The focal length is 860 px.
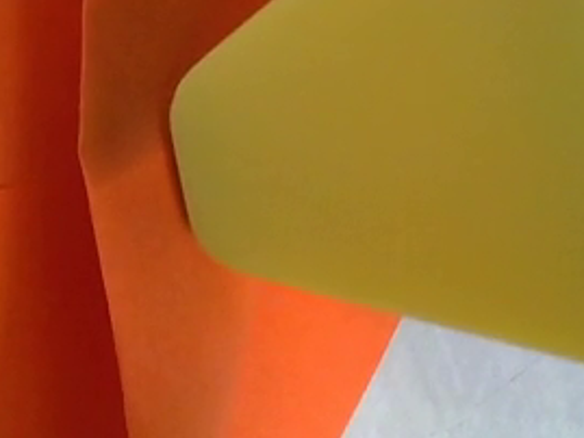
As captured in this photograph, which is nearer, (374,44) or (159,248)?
(374,44)

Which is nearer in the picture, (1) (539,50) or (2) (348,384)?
(1) (539,50)

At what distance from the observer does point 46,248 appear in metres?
0.084

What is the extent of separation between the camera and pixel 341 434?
4.78 inches

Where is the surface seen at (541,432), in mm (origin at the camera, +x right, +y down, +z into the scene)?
(48, 42, 168)

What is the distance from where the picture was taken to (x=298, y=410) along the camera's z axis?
11.1 centimetres

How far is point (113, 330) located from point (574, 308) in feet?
0.169

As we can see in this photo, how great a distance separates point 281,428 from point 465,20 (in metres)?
0.069

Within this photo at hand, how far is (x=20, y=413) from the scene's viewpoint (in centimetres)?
8.1

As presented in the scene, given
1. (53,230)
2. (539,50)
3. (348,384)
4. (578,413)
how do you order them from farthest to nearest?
(578,413)
(348,384)
(53,230)
(539,50)

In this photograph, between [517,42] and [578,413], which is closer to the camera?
[517,42]

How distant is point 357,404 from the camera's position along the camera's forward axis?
12.1cm

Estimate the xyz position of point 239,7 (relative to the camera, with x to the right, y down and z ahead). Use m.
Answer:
(-0.006, -0.023, 0.099)

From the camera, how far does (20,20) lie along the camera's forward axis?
0.271 ft

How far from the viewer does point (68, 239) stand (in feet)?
0.284

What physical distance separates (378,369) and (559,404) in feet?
0.201

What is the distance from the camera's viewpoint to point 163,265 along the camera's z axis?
9.1 centimetres

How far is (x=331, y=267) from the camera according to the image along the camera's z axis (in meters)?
0.062

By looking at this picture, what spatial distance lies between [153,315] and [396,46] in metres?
0.046

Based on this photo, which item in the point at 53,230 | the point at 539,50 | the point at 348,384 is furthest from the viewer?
the point at 348,384

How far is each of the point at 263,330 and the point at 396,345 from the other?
0.116 ft

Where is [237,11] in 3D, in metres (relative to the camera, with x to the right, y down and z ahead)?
(-0.006, -0.023, 0.099)

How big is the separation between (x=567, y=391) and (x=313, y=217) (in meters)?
0.130
